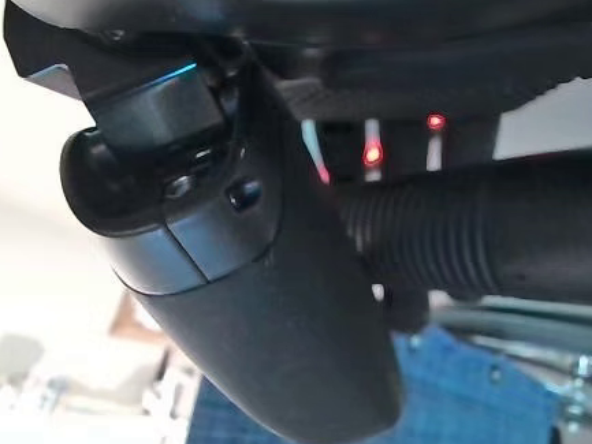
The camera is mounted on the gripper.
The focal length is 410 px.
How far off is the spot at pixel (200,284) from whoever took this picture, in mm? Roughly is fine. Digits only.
66
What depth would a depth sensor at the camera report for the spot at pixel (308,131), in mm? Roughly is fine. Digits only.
105
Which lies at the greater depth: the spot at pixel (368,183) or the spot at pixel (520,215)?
spot at pixel (368,183)
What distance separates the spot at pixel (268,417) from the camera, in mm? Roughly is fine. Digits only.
88
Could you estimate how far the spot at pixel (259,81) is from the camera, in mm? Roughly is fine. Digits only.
64
